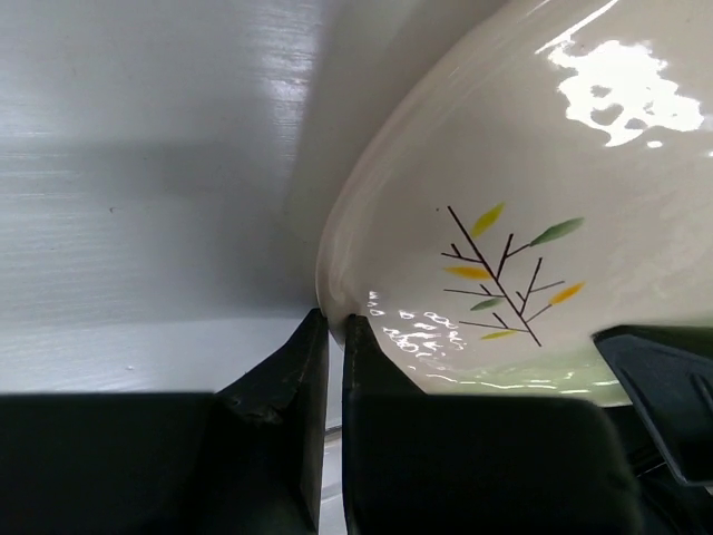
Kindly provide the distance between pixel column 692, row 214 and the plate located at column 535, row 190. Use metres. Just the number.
0.060
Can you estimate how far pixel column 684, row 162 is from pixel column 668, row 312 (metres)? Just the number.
0.081
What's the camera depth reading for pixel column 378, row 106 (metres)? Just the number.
0.097
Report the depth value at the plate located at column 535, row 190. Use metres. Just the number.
0.122
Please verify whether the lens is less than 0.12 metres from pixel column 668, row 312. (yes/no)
no
